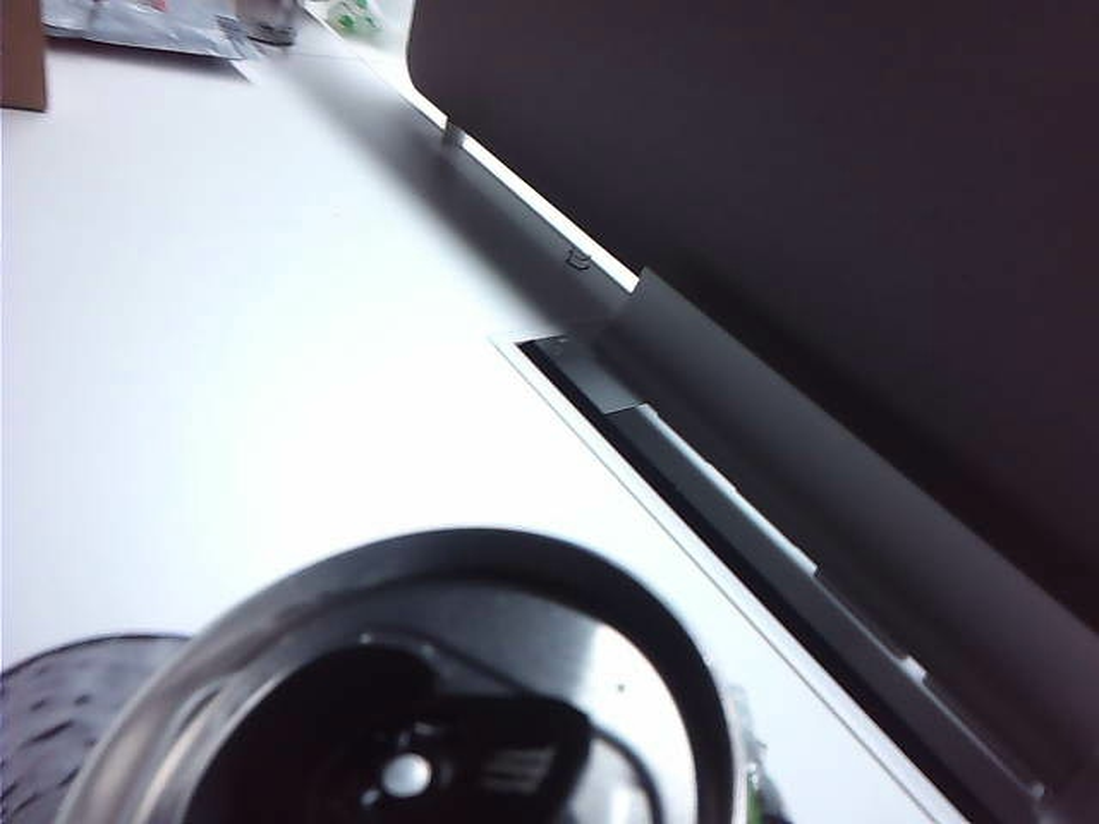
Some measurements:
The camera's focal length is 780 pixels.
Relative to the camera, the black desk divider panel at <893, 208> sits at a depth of 42 cm.
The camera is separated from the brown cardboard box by 55 cm.
